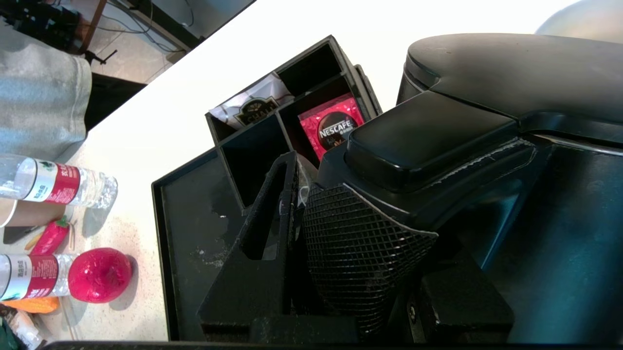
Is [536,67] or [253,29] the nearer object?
[536,67]

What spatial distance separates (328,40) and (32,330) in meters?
0.668

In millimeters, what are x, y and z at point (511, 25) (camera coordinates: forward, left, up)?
(326, -210, 162)

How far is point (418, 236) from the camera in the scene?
0.076 m

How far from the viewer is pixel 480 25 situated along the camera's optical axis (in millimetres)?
339

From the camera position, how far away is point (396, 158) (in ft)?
0.257

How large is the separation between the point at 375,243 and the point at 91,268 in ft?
1.627

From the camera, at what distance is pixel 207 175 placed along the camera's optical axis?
1.539ft

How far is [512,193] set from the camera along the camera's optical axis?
0.092 metres

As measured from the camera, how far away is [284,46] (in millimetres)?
453

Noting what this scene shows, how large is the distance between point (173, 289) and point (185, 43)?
1267 mm

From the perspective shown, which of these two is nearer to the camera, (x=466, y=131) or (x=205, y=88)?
(x=466, y=131)

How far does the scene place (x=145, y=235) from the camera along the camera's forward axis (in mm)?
500

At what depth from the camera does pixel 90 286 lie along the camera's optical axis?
43.6cm

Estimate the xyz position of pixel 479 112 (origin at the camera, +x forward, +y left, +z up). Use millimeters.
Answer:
(92, -49, 20)

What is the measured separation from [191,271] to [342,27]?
0.390m

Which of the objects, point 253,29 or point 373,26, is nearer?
point 373,26
